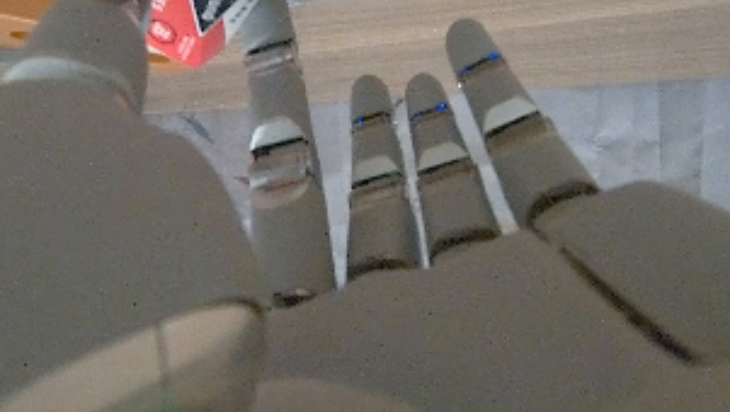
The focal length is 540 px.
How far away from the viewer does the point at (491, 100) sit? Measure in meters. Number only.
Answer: 0.141
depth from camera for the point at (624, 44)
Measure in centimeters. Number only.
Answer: 35.8
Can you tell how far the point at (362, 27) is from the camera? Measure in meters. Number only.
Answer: 0.333
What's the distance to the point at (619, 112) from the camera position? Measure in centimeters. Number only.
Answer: 46.0
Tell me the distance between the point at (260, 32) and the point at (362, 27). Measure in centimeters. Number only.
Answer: 20.0
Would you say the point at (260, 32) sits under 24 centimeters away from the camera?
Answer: yes
